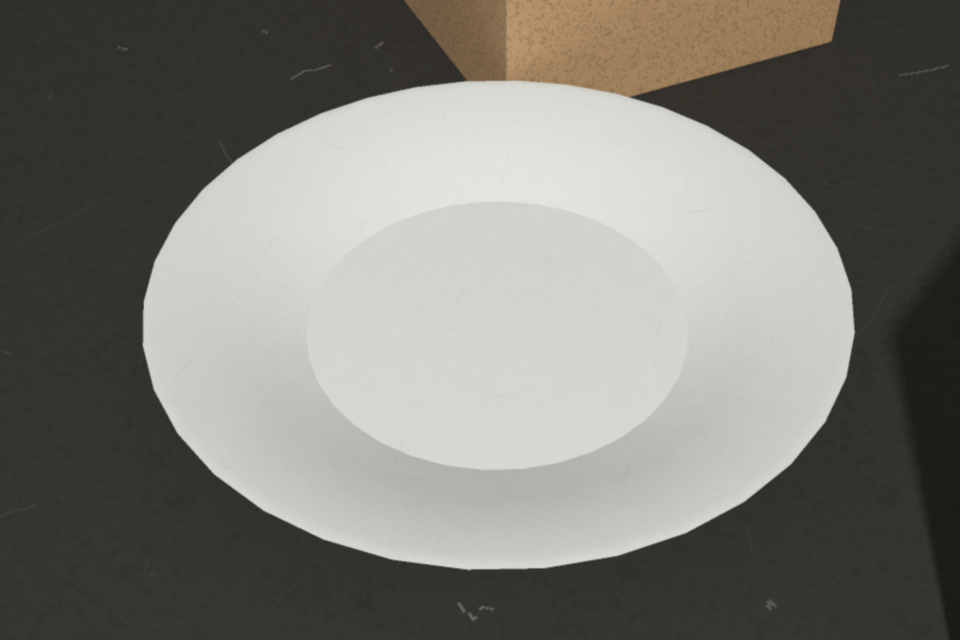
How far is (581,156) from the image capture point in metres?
0.338

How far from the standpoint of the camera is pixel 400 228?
32.8 cm

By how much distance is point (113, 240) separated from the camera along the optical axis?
1.090ft

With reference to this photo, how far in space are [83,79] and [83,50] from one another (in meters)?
0.018

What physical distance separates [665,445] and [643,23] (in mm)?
149

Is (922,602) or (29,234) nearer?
(922,602)

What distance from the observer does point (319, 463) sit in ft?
0.853

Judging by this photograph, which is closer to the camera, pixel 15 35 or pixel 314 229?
pixel 314 229

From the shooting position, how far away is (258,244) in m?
0.312

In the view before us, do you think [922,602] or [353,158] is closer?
[922,602]

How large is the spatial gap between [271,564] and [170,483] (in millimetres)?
33

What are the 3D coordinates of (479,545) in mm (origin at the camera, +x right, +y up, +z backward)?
(0, -44, -238)

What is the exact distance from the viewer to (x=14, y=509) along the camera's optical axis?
0.268 metres

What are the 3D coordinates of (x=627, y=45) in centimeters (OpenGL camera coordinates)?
(4.4, 8.2, -36.3)

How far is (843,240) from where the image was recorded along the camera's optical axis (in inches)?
12.91

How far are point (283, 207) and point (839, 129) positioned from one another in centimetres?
16.7

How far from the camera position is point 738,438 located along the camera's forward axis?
10.23 inches
